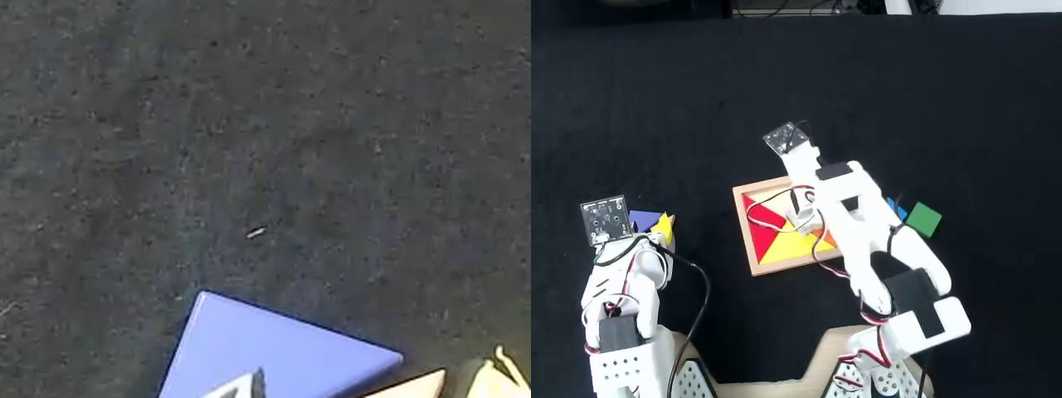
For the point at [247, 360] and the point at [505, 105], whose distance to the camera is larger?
point at [505, 105]
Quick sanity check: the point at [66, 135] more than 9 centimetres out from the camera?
Yes.
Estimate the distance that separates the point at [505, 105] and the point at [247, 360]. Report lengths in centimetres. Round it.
10
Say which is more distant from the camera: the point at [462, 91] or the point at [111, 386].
point at [462, 91]
